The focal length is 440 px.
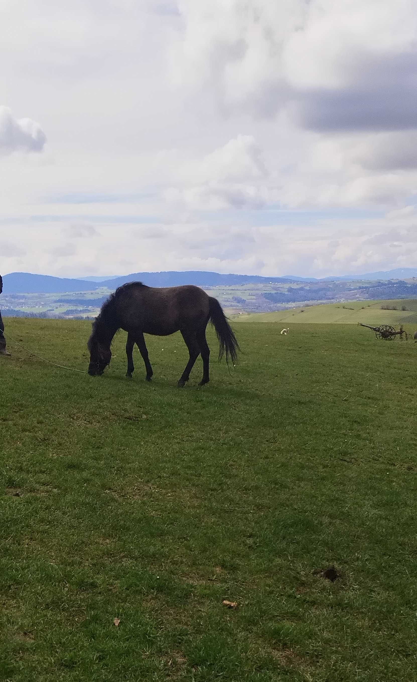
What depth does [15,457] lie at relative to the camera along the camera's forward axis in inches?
344

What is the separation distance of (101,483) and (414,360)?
23.3 m

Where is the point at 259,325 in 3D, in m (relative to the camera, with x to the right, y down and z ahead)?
(5.41, -1.69, 47.03)

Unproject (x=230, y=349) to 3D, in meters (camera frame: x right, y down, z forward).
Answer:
(0.83, 0.34, 16.89)

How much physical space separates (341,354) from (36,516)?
23.3 m

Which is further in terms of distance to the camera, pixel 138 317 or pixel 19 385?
pixel 138 317

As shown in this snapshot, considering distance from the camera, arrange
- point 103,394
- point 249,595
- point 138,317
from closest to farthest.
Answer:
1. point 249,595
2. point 103,394
3. point 138,317

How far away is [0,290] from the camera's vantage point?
15.9 m

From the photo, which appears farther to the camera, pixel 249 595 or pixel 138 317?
pixel 138 317

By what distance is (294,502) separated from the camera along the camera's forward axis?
8781mm

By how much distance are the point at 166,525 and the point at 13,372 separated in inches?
350

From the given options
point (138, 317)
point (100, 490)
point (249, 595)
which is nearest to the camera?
point (249, 595)

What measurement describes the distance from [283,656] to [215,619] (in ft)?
2.94

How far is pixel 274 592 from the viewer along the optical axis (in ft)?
20.5

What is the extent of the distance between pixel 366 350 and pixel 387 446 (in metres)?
18.4

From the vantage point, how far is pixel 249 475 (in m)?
9.76

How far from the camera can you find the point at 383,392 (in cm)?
1855

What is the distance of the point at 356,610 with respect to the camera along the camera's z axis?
615 centimetres

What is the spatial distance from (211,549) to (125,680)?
255 cm

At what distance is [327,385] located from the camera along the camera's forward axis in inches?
752

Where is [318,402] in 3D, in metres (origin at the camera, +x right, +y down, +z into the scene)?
(4.05, 2.26, 16.20)

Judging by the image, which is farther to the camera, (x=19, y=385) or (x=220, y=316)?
(x=220, y=316)

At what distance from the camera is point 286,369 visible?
72.2 feet
